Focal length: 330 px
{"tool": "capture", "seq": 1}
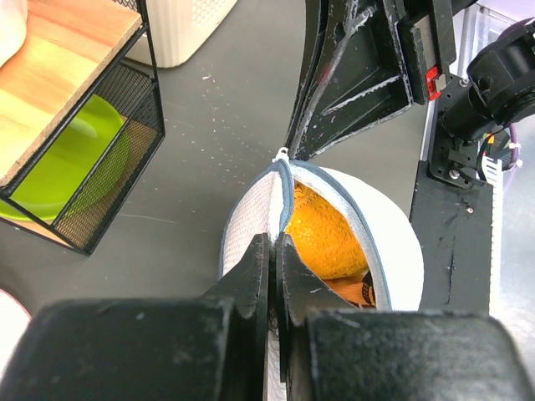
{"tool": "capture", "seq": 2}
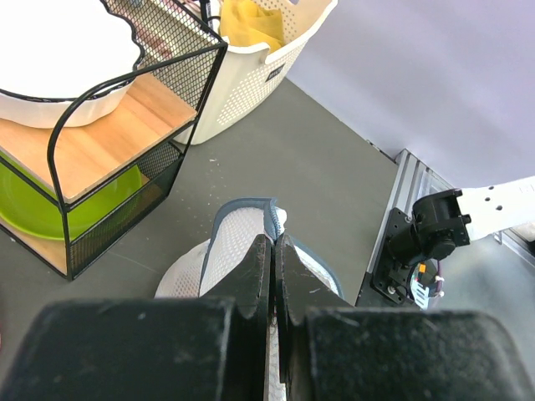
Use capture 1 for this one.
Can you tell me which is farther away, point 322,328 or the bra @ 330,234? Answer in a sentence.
The bra @ 330,234 is farther.

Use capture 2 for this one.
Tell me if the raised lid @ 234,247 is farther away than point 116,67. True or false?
False.

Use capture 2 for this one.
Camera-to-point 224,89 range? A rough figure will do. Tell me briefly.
Close to 42 cm.

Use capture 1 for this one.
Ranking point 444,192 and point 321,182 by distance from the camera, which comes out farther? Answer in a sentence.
Point 444,192 is farther.

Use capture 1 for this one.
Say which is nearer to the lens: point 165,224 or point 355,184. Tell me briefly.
Should be point 355,184.

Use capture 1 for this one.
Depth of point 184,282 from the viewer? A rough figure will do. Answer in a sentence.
Point 184,282 sits about 33 cm away.

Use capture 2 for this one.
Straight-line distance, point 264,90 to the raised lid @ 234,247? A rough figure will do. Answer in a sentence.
My estimate is 43 cm.

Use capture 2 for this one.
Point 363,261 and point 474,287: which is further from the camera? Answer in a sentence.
That would be point 474,287.

